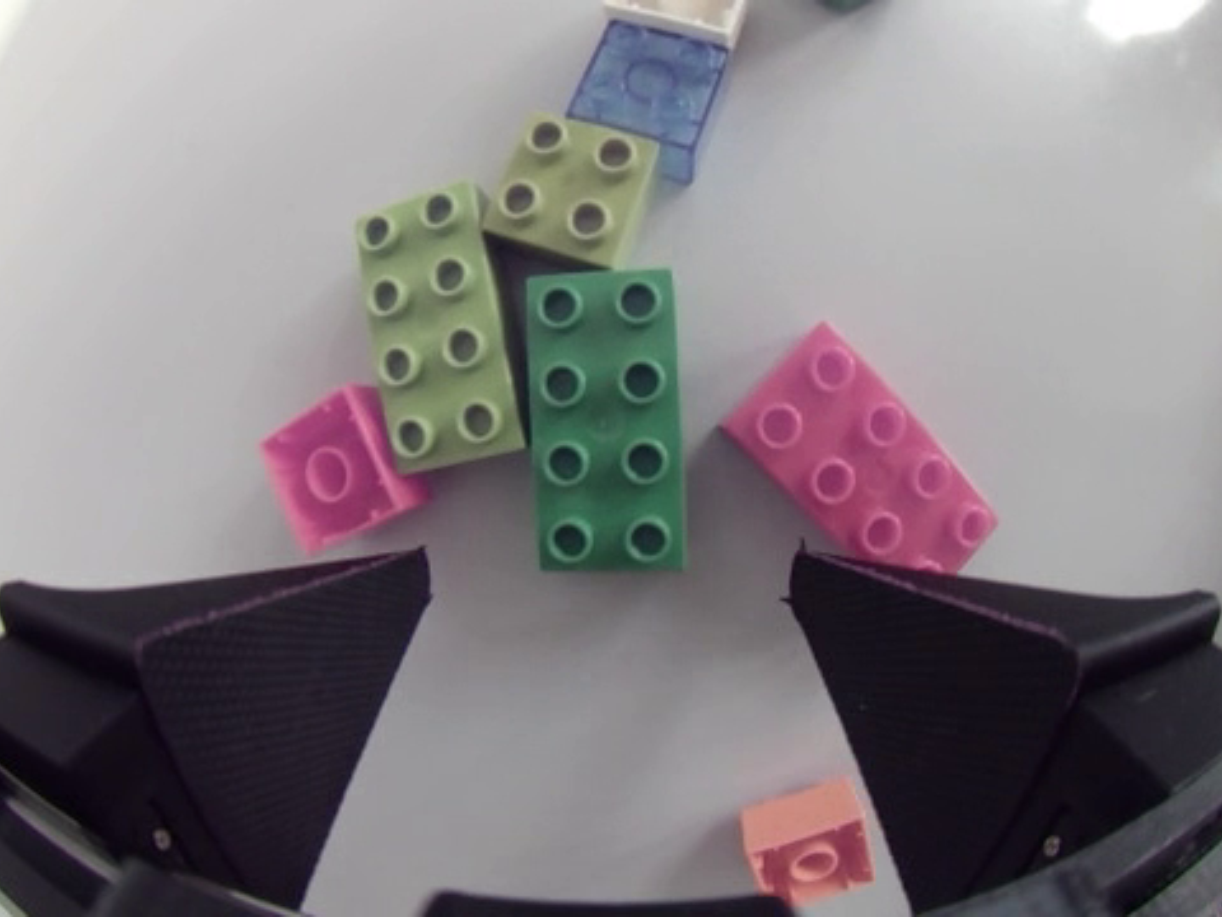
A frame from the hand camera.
Is the long green brick at [607, 393] small enough across to fit a 1 cm opening? Reply YES or NO.

NO

How long do you think the long green brick at [607, 393] is, in cm?

I make the long green brick at [607, 393] about 6.1 cm.

I need the actual distance from the small orange brick at [803, 826] to the small light green brick at [571, 199], not the on-screen one. (in cm)

I'd say 16.1 cm.

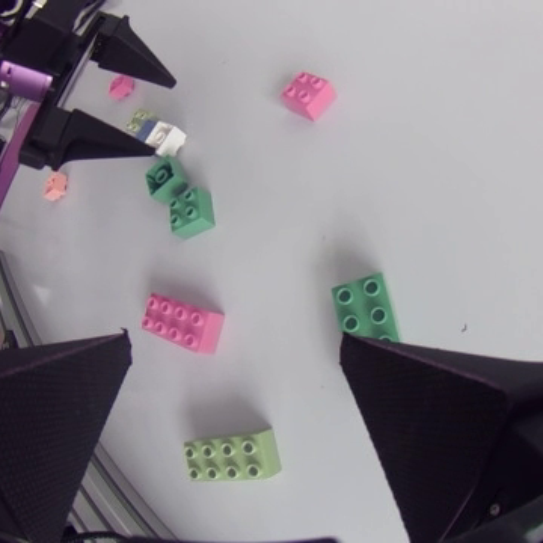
Is the square green brick at [190, 205] small enough across to fit a 1.9 cm opening? Reply YES or NO.

NO

I need the actual distance from the square green brick at [190, 205] to the small green brick at [234, 457], not the on-screen one. (in cm)

I'd say 18.9 cm.

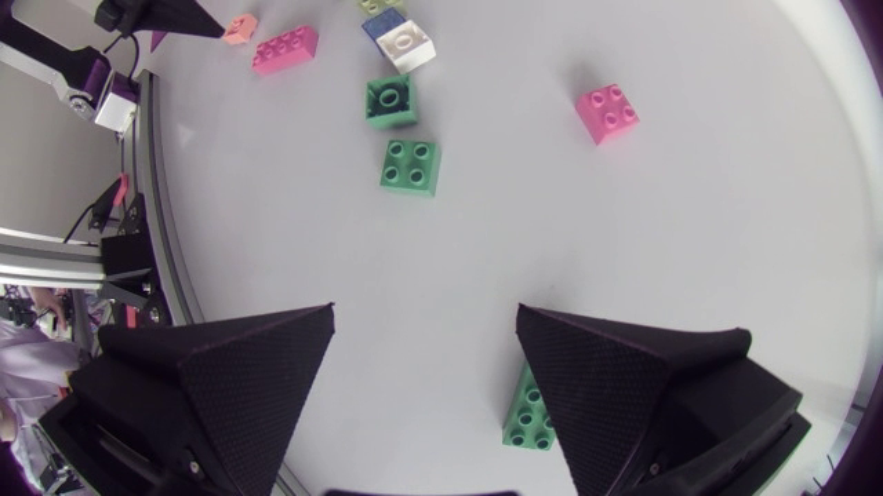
I need the actual distance from the square green brick at [409, 177] to the small pink brick at [604, 110], not the on-screen one. (in cm)

I'd say 13.1 cm.

